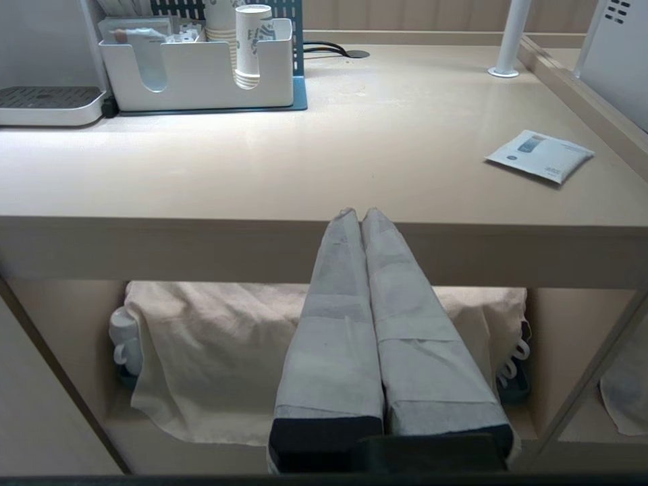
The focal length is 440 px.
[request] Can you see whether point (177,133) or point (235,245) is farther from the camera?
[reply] Point (177,133)
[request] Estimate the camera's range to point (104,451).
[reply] About 83.2 cm
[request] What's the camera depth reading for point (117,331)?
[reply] About 78.4 cm
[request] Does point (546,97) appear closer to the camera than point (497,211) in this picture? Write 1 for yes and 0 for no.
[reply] 0
